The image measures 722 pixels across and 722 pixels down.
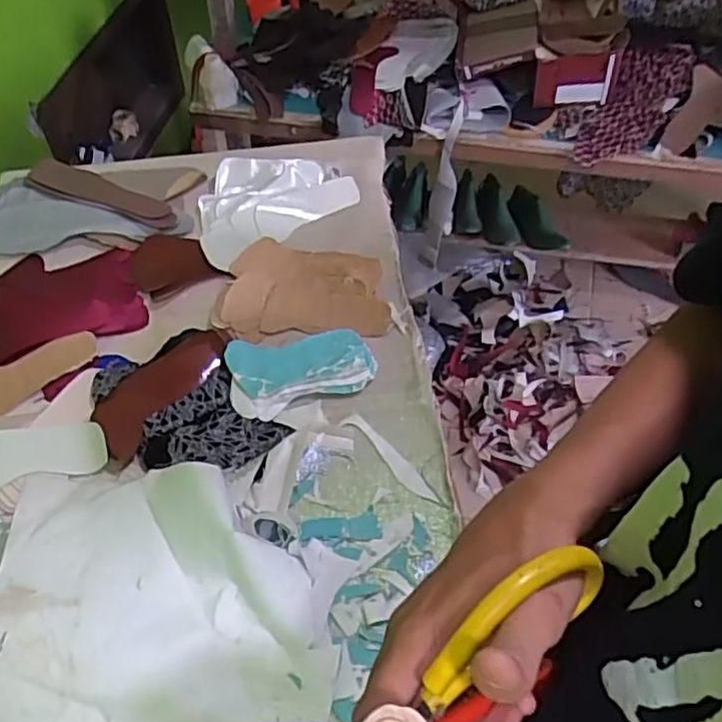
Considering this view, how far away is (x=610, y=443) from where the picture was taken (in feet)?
1.175

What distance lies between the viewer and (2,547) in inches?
26.79

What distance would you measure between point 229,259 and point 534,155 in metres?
0.704

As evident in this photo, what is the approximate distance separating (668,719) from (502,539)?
0.094 m

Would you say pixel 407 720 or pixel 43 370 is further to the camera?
pixel 43 370

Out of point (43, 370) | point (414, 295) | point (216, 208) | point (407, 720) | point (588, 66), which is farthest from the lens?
point (414, 295)

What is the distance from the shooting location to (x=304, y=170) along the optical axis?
987 mm

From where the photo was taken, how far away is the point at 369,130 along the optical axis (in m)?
1.289

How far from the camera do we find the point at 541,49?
1220 millimetres

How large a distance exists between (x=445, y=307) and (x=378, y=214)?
34.22 inches

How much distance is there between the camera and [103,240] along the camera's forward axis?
92.7 cm

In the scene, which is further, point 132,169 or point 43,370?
point 132,169

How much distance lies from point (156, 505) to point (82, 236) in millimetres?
434

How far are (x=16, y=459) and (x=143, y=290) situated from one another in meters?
0.285

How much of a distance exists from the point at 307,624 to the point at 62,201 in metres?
0.677

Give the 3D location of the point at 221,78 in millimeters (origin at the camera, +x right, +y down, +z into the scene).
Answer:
(-270, -544, 1269)

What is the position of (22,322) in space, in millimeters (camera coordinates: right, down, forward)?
(-453, -51, 854)

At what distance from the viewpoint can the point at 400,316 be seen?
34.72 inches

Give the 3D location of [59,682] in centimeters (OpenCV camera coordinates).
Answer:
(-28.1, 30.0, 59.7)

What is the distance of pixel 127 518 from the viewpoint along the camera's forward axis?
2.332 ft

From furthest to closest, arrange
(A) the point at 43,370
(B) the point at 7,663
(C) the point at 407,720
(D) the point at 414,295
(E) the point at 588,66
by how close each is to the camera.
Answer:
(D) the point at 414,295, (E) the point at 588,66, (A) the point at 43,370, (B) the point at 7,663, (C) the point at 407,720

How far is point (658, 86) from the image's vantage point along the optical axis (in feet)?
4.163

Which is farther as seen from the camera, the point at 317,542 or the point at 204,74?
the point at 204,74
